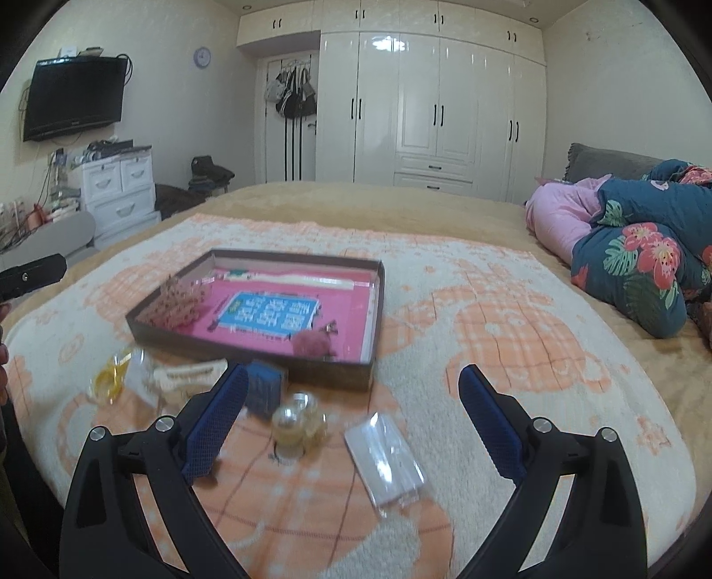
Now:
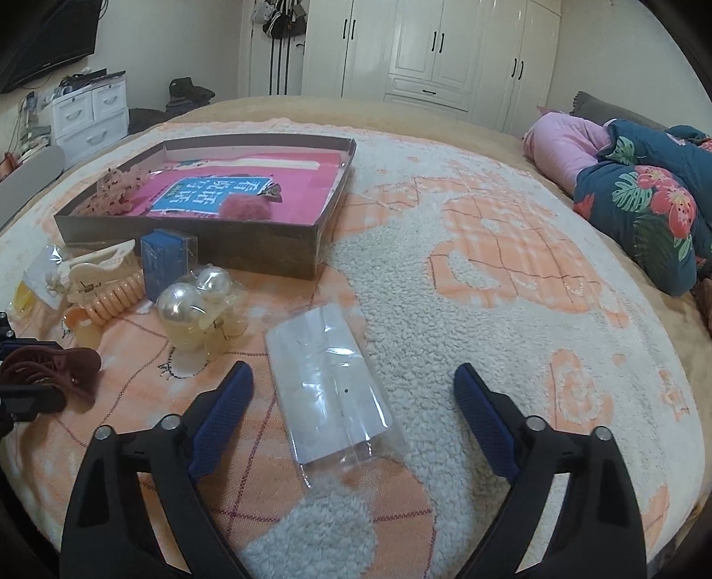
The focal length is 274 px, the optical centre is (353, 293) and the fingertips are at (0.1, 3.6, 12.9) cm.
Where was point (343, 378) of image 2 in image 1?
[398, 458]
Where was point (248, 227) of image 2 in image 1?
[324, 364]
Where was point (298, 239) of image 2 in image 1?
[358, 371]
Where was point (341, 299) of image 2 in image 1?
[388, 407]
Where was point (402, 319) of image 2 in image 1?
[428, 418]
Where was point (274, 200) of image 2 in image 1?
[333, 333]
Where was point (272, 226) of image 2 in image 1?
[340, 363]
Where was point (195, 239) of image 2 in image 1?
[287, 371]
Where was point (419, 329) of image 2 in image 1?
[440, 424]
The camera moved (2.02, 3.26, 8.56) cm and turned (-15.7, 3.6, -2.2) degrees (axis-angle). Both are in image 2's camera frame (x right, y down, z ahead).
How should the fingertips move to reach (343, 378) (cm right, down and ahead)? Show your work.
Same point in image 1: (398, 458)
Lens distortion: too large to triangulate
Depth ≈ 10.6 cm
Right of the camera = (x − centre x) × depth / focal length = (343 − 353) × 10.6 / 274 = -0.4 cm
Down from the camera = (y − centre y) × depth / focal length = (378 − 293) × 10.6 / 274 = 3.3 cm
From the fingertips = (right, down, depth) − fingertips = (-0.4, 3.3, 10.6) − (0.1, 3.6, 12.9) = (-0.5, -0.3, -2.3) cm
Between the fingers? yes
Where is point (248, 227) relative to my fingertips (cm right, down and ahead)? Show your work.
Same point in image 1: (324, 364)
Lens distortion: too large to triangulate
Depth ≈ 14.7 cm
Right of the camera ≈ -6.0 cm
Down from the camera ≈ -3.8 cm
From the fingertips = (right, down, depth) − fingertips = (-6.0, -3.8, 14.7) − (0.1, 3.6, 12.9) = (-6.1, -7.4, 1.8) cm
Between the fingers? no
